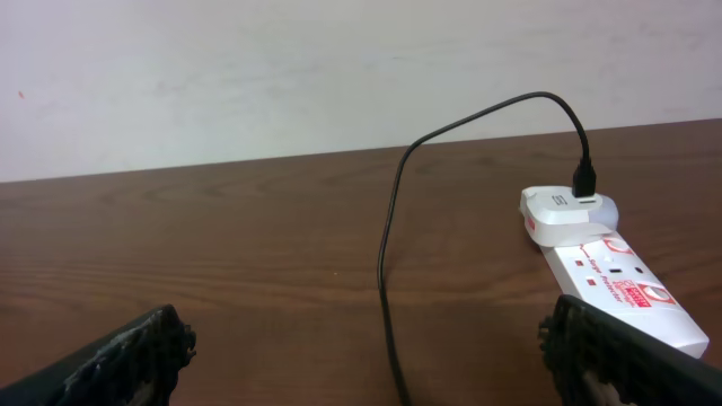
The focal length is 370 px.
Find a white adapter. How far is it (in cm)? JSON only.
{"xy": [602, 274], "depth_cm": 28.1}
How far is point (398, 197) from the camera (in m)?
0.471
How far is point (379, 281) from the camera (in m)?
0.345
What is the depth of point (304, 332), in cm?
30.9
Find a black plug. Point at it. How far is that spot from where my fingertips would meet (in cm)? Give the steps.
Where the fingertips would meet: pixel (356, 335), depth ≈ 9.5 cm
Black plug: pixel (584, 175), depth ≈ 31.0 cm
Ahead = object depth − fingertip depth = 31.0 − 9.5 = 21.5 cm
Right of the fingertips ≈ 19.4 cm
Down from the fingertips ≈ -5.7 cm
Total distance = √(ahead² + right² + down²) = √(21.5² + 19.4² + (-5.7)²) = 29.5 cm
